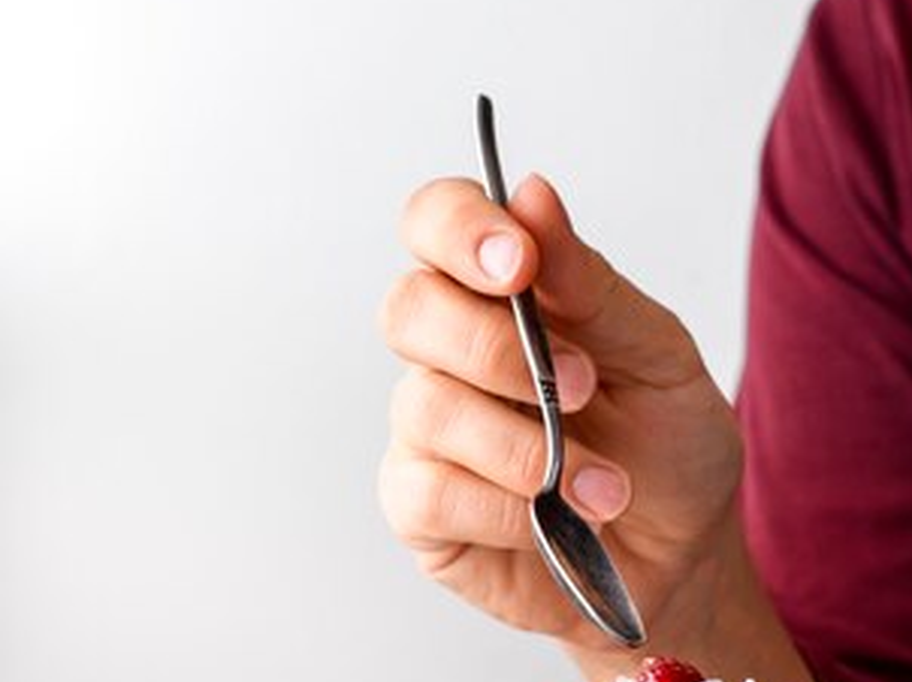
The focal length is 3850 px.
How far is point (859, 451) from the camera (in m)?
1.11
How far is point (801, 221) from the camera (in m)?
1.12
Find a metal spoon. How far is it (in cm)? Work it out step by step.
Position in the image: (551, 505)
Edges: (478, 101), (605, 632)
Apparent size = √((605 - 478)² + (632 - 101)²) = 546 px
Physical size ≈ 12.8 cm
Depth = focal length × physical size / apparent size = 3850 × 12.8 / 546 = 90.3 cm
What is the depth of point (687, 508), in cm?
95.1
